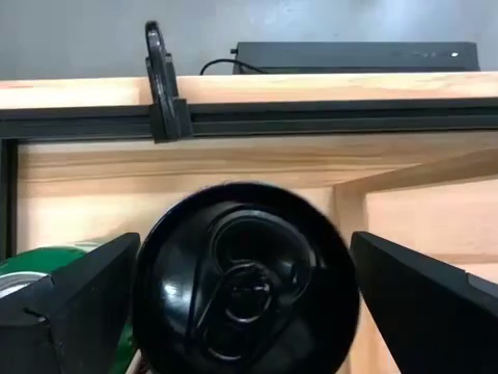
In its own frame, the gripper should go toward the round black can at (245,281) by 0.1 inches left and 0.1 inches down.
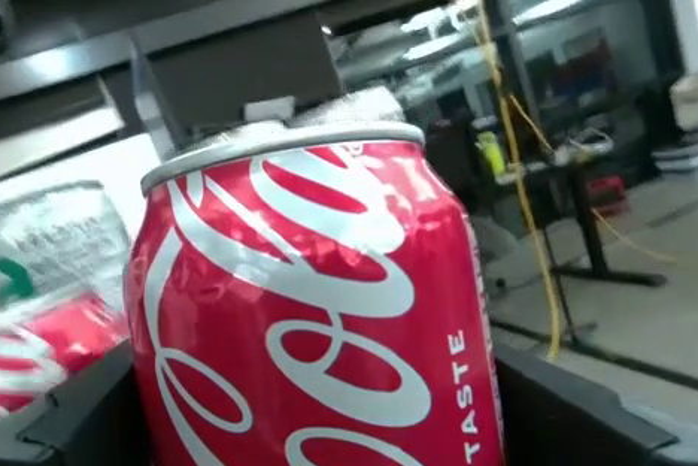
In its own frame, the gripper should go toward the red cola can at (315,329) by 0.2 inches left and 1.0 inches up.
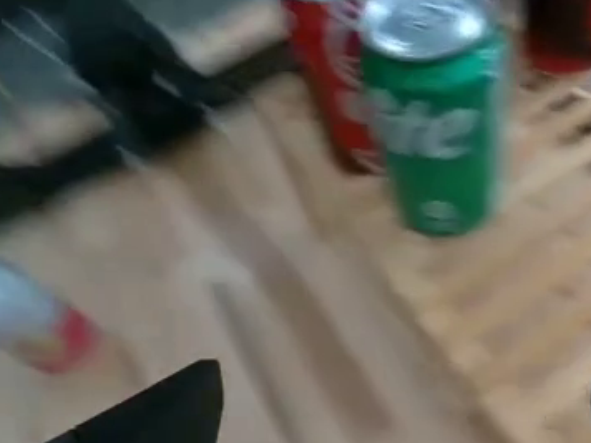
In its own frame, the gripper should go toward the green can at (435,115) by 0.7 inches right and 1.8 inches up.
